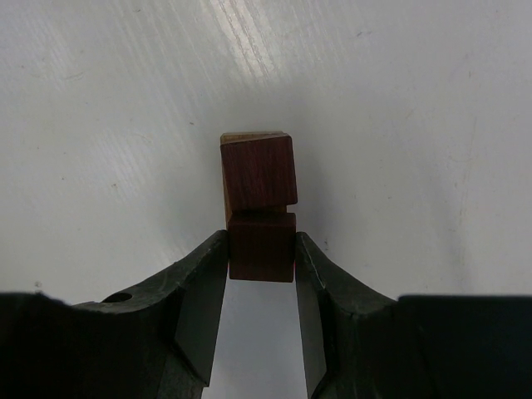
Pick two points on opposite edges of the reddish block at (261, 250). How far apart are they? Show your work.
Real size ≈ 3.0 cm
Endpoints: (261, 213), (261, 280)
Apparent size = 280 − 213 = 67 px
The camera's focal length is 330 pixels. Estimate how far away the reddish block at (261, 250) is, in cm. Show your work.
Distance = focal length × real size / apparent size = 330 × 3.0 / 67 = 14.8 cm
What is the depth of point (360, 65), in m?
0.153
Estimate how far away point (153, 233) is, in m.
0.172
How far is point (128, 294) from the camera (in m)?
0.077
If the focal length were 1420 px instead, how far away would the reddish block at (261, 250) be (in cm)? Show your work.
Distance = focal length × real size / apparent size = 1420 × 3.0 / 67 = 63.6 cm
